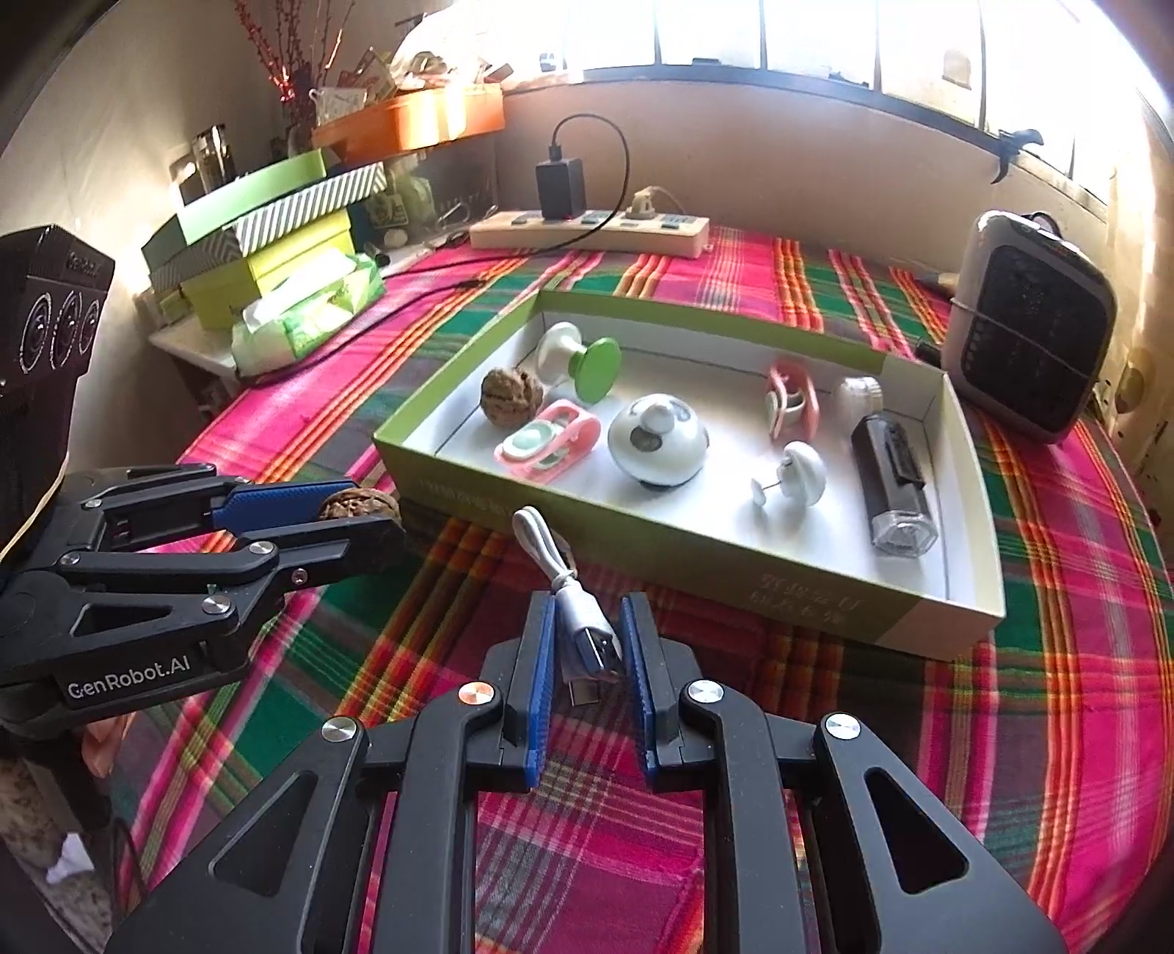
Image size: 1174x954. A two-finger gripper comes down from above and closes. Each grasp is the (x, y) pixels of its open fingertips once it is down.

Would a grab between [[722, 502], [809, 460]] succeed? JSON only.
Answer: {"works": true}

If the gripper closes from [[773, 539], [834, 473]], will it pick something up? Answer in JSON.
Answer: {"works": true}

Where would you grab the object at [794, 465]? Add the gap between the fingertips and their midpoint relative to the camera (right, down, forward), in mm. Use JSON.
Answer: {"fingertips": [[762, 460], [823, 525]], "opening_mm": 40, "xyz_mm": [85, 0, 171]}

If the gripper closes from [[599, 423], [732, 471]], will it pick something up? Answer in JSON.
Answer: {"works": false, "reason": "blocked"}

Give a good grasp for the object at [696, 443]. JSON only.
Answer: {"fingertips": [[589, 499], [715, 414]]}

